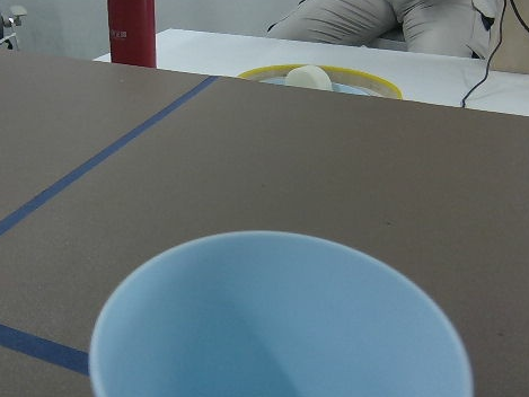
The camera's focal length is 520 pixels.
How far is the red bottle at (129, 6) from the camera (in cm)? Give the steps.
Real size ≈ 6.2 cm
Edges: (107, 7), (153, 5)
Size in pixels = √((153 − 107)² + (7 − 5)²) = 46 px
Distance = focal length × real size ÷ size in pixels = 520 × 6.2 ÷ 46 = 70.1 cm
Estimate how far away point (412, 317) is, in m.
0.124
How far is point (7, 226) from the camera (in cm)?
30.7
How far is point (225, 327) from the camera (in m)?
0.149
